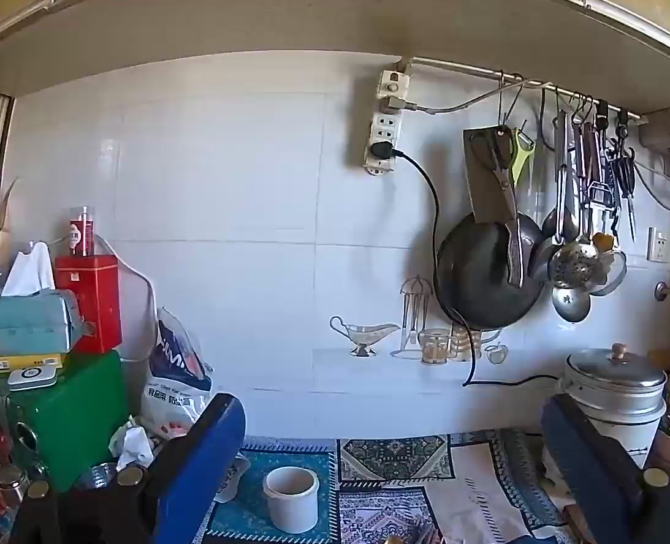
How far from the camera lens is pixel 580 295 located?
0.646 metres

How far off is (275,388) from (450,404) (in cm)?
37.3

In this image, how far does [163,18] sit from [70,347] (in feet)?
1.910

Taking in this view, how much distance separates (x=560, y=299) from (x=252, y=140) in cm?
68.3

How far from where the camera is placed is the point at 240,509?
0.580 m

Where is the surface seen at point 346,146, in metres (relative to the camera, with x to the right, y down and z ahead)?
(0.016, -0.238, 0.689)

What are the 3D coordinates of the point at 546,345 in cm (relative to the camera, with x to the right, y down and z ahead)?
(46.6, 16.2, 73.0)

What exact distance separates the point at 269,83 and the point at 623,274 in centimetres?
83.5

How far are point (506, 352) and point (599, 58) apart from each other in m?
0.630

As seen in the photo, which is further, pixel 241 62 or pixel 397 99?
pixel 241 62

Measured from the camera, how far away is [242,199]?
703 millimetres

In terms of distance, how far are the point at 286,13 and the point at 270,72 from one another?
0.167 meters

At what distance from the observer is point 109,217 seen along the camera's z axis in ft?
2.313

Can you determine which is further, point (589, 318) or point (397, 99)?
point (589, 318)

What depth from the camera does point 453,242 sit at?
646mm

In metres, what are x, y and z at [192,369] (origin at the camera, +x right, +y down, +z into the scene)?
(-0.257, 0.167, 0.618)

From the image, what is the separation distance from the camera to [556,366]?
73.5cm

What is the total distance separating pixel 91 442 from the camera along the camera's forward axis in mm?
534

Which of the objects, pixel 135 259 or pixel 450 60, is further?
pixel 135 259

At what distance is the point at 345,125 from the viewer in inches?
26.90

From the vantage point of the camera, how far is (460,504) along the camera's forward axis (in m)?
0.589
